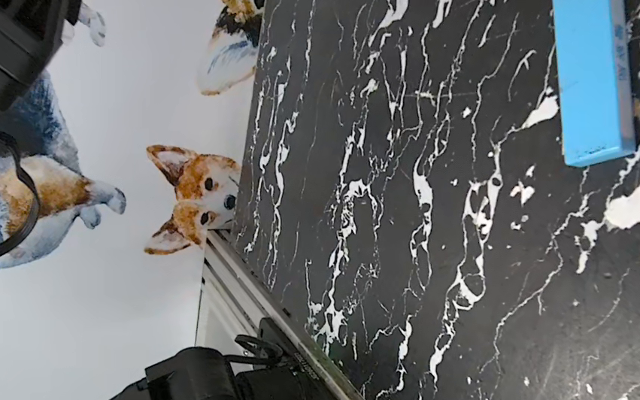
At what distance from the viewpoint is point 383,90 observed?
1.370 ft

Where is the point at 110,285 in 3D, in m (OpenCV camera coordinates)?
(-0.294, 0.115, 0.699)

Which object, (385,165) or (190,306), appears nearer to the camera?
(385,165)

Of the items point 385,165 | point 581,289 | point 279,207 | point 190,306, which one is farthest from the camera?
point 190,306

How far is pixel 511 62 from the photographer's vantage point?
1.029ft

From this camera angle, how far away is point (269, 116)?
0.594m

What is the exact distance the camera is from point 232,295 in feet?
2.185

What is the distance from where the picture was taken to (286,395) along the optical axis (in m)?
0.459

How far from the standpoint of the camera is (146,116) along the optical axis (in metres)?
0.652

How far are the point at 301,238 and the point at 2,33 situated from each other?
362 mm

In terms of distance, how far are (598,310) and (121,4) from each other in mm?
568

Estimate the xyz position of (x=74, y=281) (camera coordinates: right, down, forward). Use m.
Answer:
(-0.334, 0.106, 0.676)

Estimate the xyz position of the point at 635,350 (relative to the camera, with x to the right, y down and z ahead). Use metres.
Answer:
(0.154, 0.069, 0.239)

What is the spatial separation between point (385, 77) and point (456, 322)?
0.189m

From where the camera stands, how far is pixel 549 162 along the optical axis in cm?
28.7

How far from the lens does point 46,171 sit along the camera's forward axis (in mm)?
620

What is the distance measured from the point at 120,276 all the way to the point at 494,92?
1.855ft

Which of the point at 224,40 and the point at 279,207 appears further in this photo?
the point at 224,40

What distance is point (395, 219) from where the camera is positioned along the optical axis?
1.301 ft

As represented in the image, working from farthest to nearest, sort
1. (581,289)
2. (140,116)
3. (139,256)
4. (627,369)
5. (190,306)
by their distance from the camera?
(190,306), (139,256), (140,116), (581,289), (627,369)

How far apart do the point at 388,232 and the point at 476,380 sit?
5.10 inches

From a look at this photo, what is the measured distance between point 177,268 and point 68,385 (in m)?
0.228

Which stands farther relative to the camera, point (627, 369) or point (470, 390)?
point (470, 390)
